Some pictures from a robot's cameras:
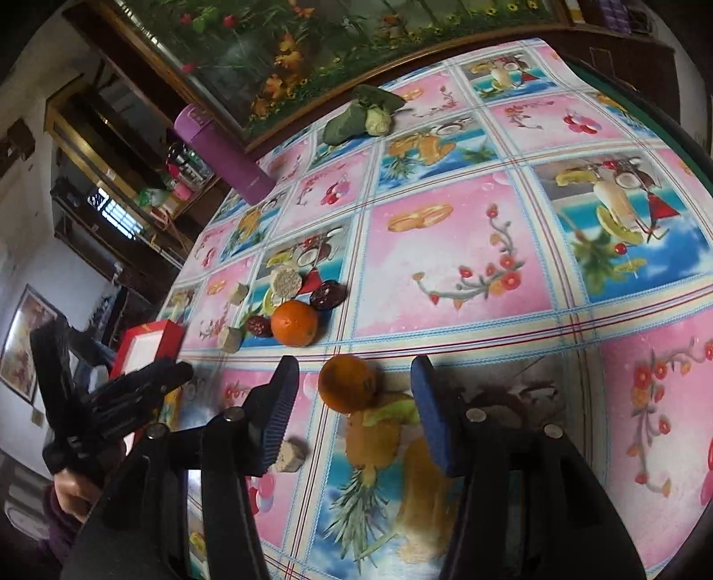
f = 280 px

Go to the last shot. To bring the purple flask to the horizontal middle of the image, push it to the right.
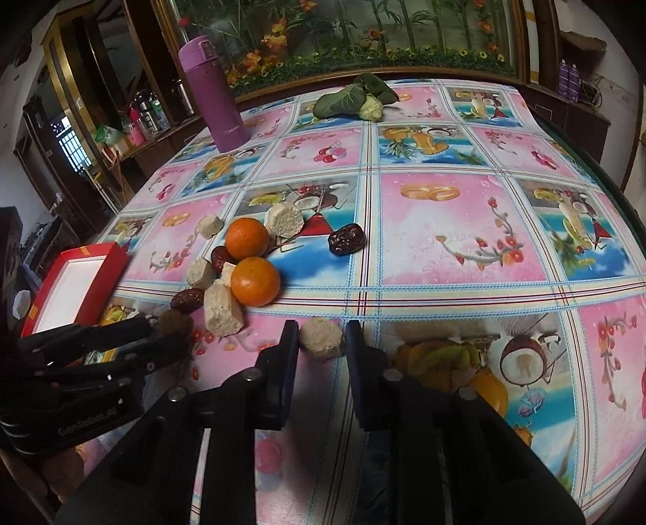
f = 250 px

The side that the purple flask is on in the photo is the left.
